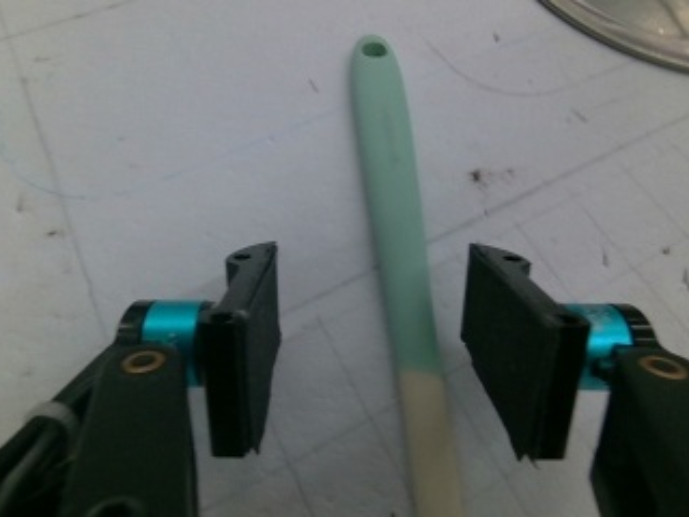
Roughly how far is the point at (565, 151) from the point at (341, 98) in the actual scene?
approx. 6.9 cm
Checking: how far is the point at (143, 362) from my camera right now?
approx. 6.5 cm
Is the camera more than 6.1 cm away from the spatula at (399, 259)? (yes/no)
yes
